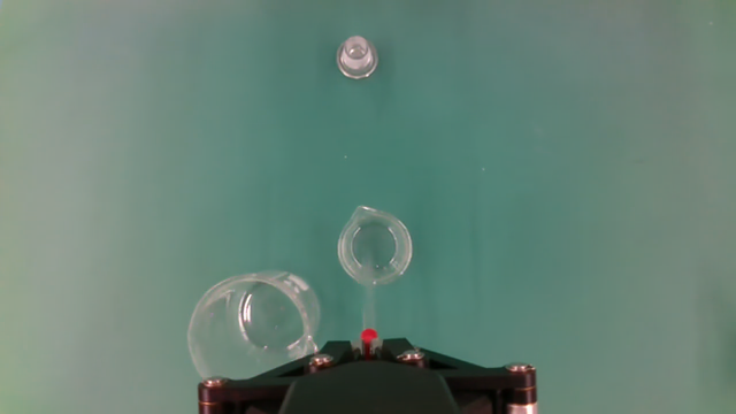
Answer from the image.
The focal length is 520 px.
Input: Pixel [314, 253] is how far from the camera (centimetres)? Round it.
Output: 49 centimetres
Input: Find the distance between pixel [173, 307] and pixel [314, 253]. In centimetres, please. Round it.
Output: 14 centimetres
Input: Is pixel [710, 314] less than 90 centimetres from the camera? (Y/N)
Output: Y
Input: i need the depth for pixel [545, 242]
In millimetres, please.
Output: 484 millimetres
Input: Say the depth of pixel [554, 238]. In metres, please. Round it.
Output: 0.48 metres
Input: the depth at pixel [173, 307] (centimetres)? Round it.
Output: 48 centimetres
